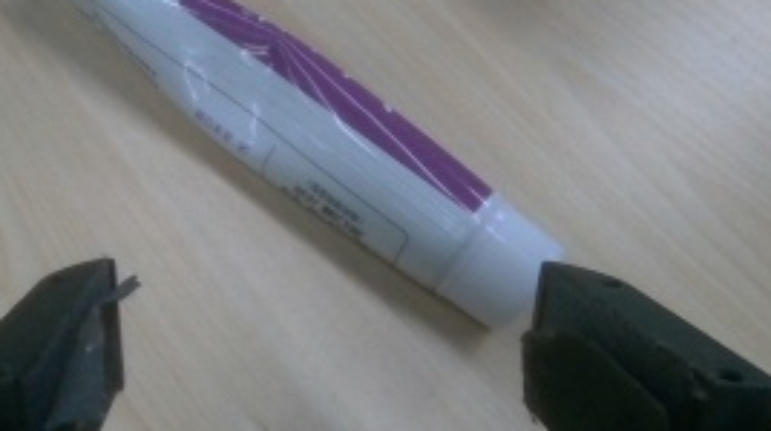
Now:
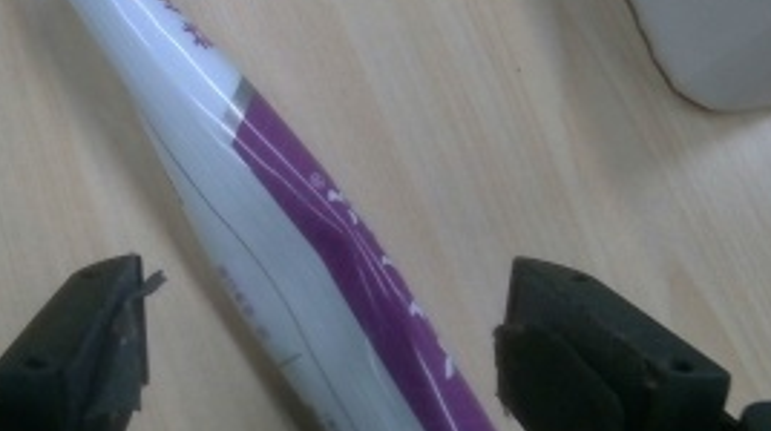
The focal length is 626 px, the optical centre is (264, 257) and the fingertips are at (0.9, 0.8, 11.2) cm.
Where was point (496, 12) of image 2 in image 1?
out of view
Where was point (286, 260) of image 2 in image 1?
[238, 77]
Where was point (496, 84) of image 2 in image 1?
out of view
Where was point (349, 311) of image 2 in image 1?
[303, 94]
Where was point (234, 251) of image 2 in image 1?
[201, 92]
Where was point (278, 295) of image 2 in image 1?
[244, 110]
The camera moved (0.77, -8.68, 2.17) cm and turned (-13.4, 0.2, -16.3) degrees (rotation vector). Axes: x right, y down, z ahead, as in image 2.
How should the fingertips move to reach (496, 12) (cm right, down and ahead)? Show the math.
In image 1: out of view, so can't triangulate
Depth by eye ≈ 18.4 cm
Right of the camera = (x - centre x) * depth / focal length = (496 - 264) * 18.4 / 626 = 6.8 cm
Down from the camera = (y - centre y) * depth / focal length = (12 - 257) * 18.4 / 626 = -7.2 cm
Offset = (right, down, depth) - fingertips = (6.8, -7.2, 18.4) - (0.9, 0.8, 11.2) = (5.9, -8.0, 7.2) cm
Between the fingers? no
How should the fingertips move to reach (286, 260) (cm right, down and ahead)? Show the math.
In image 1: (238, 77)
Lens distortion: small
Without the rotation = (238, 77) rotated by (13.4, -0.2, 16.3) degrees = (312, -95)
Shift in y = -95 - 260 = -355 px
Pixels from centre = -95 - 257 = -352 px
Depth = (focal length * move down - pixels from centre * move ahead) / shift = (626 * (-8.68) - (-352) * 2.17) / (-355) = (-5433.68 - (-763.84)) / (-355) = -4669.84 / (-355) = 13.2 cm
Right of the camera = (x - centre x) * depth / focal length = (286 - 264) * 13.2 / 626 = 0.5 cm
Down from the camera = (y - centre y) * depth / focal length = (260 - 257) * 13.2 / 626 = 0.1 cm
Offset = (right, down, depth) - fingertips = (0.5, 0.1, 13.2) - (0.9, 0.8, 11.2) = (-0.4, -0.7, 2.0) cm
Between the fingers? no
